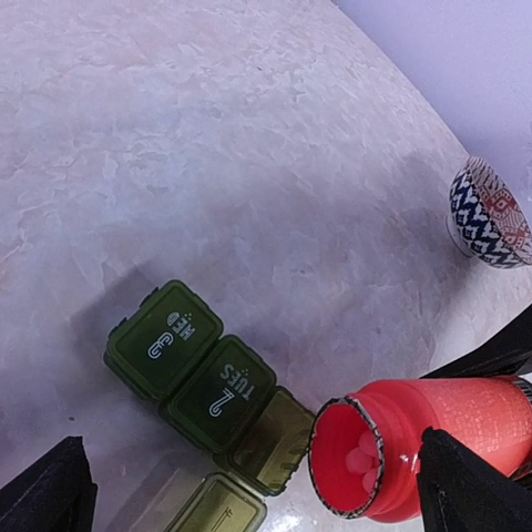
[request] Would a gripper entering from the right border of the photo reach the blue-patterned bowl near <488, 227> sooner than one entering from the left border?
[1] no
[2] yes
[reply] 2
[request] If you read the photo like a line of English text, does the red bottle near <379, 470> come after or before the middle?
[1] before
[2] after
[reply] 2
